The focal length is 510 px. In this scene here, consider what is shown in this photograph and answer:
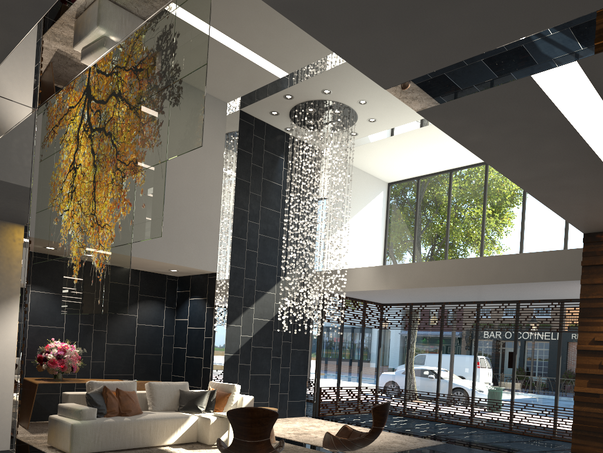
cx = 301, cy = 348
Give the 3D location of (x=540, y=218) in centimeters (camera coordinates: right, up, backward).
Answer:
(495, 269, -1051)

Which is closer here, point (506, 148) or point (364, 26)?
point (364, 26)

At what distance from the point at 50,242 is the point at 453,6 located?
4.63 metres

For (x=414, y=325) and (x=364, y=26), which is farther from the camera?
(x=414, y=325)

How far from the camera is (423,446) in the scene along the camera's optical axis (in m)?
8.39

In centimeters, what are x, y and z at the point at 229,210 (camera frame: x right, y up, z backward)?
(-134, 259, -954)

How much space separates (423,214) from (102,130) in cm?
930

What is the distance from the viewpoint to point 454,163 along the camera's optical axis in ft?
37.9

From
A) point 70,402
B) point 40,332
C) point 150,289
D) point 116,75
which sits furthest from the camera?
point 150,289

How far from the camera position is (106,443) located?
6.38 meters

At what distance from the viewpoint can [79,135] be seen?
4902 mm

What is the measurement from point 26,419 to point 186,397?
252cm

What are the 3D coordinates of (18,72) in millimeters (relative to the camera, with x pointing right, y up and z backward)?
(-1479, 1439, -2653)

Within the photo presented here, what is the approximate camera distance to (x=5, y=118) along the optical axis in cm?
295

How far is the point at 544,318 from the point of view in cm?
1029

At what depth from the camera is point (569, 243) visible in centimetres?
1010

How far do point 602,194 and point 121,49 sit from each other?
4.16m

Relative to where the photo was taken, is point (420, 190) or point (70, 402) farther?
point (420, 190)

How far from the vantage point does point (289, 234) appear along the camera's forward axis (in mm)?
9663

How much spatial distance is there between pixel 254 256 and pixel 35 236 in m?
4.86

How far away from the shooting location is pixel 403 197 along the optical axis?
506 inches

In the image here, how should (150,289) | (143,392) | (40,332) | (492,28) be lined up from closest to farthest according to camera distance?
1. (492,28)
2. (143,392)
3. (40,332)
4. (150,289)

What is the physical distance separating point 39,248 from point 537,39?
5114 mm
